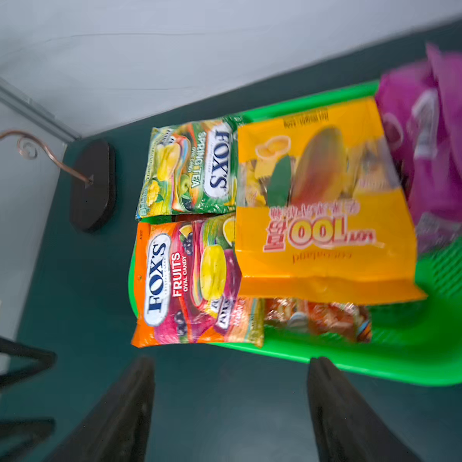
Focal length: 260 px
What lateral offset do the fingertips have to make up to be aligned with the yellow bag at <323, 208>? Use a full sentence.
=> Lining my fingers up with the yellow bag at <323, 208> takes a sideways move of 3.1 in to the right.
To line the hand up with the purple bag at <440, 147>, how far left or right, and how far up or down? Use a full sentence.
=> To center the purple bag at <440, 147> on the tool axis, the gripper moves 6.1 in to the right and 2.0 in up.
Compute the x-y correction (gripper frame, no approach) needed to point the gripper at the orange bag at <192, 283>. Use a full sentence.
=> The sideways and vertical offset from the gripper's axis to the orange bag at <192, 283> is 1.4 in to the left and 3.5 in down.
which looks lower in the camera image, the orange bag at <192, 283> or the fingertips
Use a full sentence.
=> The fingertips are lower in the camera image.
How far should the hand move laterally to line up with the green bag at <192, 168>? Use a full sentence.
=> Lining my fingers up with the green bag at <192, 168> takes a sideways move of 1.5 in to the left.
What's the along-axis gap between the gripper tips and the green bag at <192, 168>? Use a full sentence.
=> Ignoring sideways offset, the green bag at <192, 168> is ahead of the fingertips along the gripper's axis by 9.6 in.
